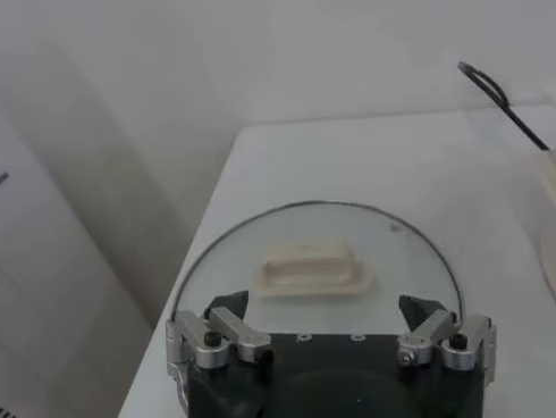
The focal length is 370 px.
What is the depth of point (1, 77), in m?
0.601
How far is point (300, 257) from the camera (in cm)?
31.7
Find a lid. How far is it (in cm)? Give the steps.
Pixel: (397, 257)
Edges: (192, 267), (448, 267)
Size in the image = 448 - 192 = 256 px
Real size ≈ 26.8 cm
Distance from the camera = focal length * real size / size in the image = 370 * 26.8 / 256 = 38.7 cm
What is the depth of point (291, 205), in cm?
46.4
